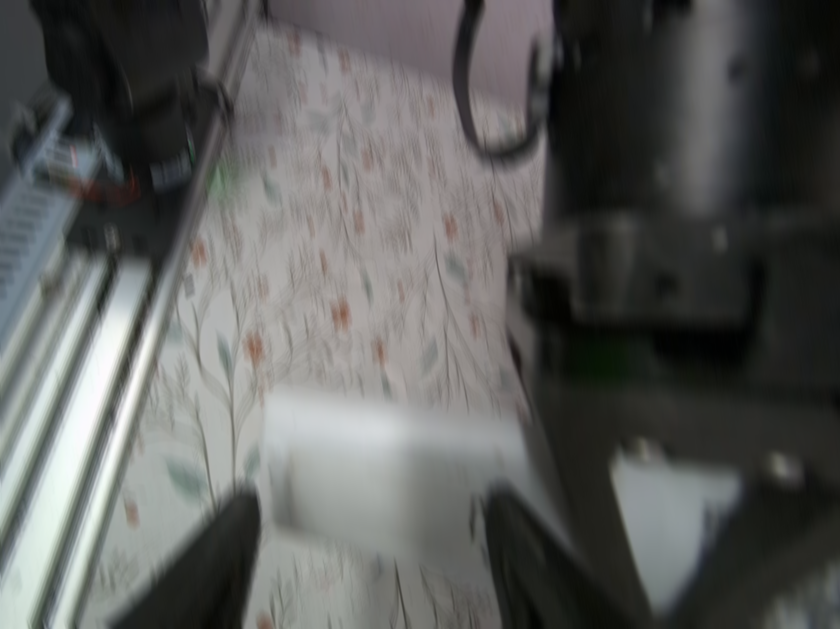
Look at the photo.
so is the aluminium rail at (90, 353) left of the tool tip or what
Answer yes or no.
Yes.
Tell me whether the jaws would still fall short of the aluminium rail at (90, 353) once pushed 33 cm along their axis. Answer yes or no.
No.
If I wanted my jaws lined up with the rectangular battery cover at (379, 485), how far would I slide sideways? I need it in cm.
Right by 0.3 cm.
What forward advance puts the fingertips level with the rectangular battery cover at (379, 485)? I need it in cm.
0.8 cm.
